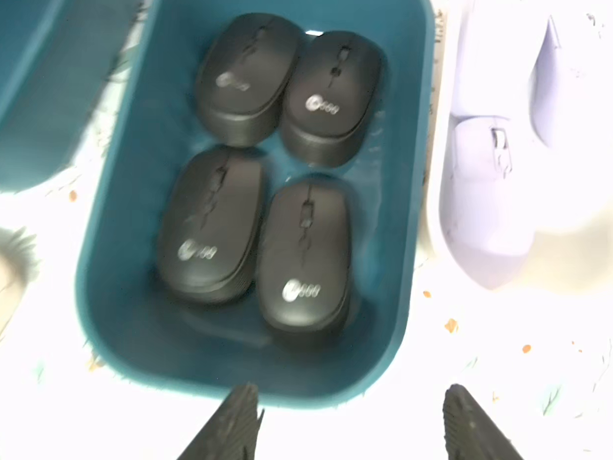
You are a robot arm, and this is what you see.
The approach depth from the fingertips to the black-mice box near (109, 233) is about 91 millimetres.
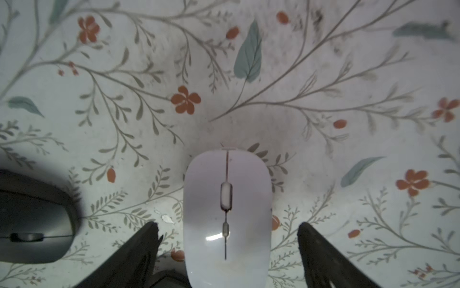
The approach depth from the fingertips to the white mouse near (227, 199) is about 8 millimetres.
